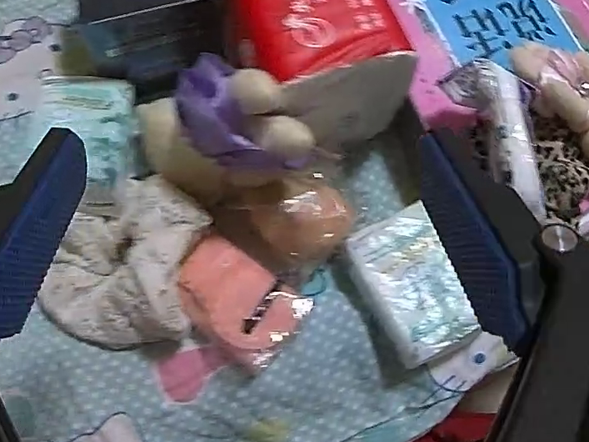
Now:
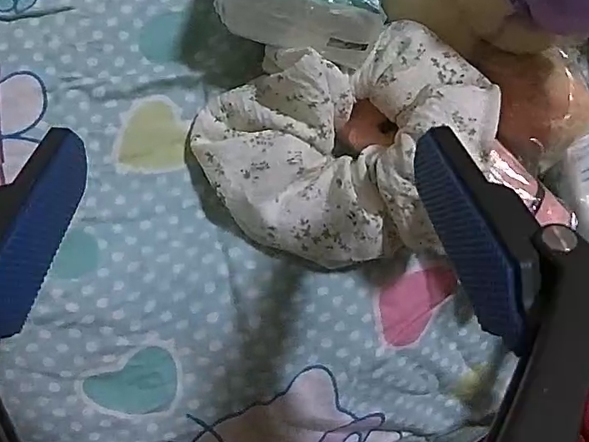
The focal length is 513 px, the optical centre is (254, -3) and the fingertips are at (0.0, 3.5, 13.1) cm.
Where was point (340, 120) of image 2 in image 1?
[109, 251]
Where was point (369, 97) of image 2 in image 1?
[128, 234]
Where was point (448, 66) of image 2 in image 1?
[173, 210]
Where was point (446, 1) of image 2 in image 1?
[180, 159]
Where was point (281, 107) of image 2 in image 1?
[68, 248]
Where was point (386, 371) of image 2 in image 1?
[176, 419]
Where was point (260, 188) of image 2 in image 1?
[57, 300]
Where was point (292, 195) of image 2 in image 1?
[77, 304]
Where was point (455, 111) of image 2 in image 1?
[153, 251]
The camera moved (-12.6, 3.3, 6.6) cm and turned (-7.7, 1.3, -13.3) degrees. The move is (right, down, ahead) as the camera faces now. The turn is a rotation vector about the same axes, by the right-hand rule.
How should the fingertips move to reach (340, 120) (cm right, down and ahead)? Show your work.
In image 1: (109, 251)
Lens distortion: too large to triangulate
Depth by eye: about 16.1 cm
Right of the camera: about 2.8 cm
Down from the camera: about 4.0 cm
Offset = (right, down, depth) - fingertips = (2.8, 4.0, 16.1) - (0.0, 3.5, 13.1) = (2.8, 0.5, 3.0) cm
If I closed now, would that point be between the fingertips? no
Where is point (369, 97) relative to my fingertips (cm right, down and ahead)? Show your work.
In image 1: (128, 234)
Lens distortion: too large to triangulate
Depth by eye: about 16.8 cm
Right of the camera = (x - centre x) * depth / focal length = (369 - 254) * 16.8 / 513 = 3.8 cm
Down from the camera = (y - centre y) * depth / focal length = (97 - (-3)) * 16.8 / 513 = 3.3 cm
Offset = (right, down, depth) - fingertips = (3.8, 3.3, 16.8) - (0.0, 3.5, 13.1) = (3.8, -0.2, 3.7) cm
If I closed now, would that point be between the fingertips? no
